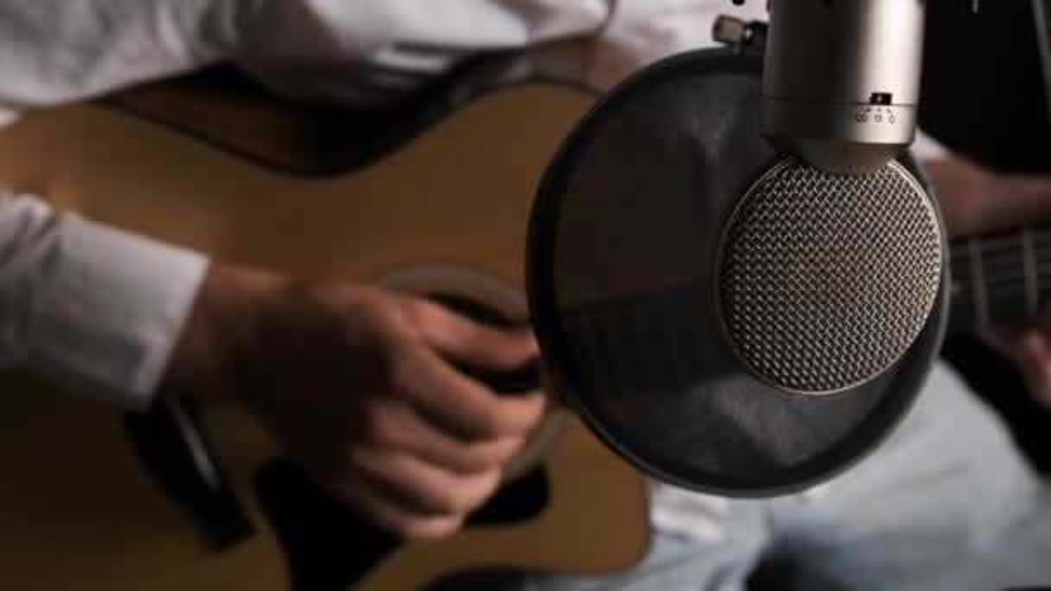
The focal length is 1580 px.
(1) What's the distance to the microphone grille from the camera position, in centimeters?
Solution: The microphone grille sits about 47.9 centimetres away.
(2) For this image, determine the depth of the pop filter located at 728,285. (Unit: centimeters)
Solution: Roughly 47.9 centimetres from the viewpoint.
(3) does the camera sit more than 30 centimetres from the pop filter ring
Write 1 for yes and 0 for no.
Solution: 1
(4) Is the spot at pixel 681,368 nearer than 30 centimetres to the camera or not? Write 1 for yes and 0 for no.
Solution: 0
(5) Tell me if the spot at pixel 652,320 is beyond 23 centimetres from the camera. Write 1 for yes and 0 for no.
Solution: 1
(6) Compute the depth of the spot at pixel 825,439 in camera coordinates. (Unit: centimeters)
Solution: Close to 53.8 centimetres.
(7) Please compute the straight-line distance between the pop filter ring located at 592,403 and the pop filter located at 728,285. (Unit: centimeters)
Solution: Roughly 7.7 centimetres in a straight line.
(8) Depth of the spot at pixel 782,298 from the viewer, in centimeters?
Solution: Estimated at 47.9 centimetres.
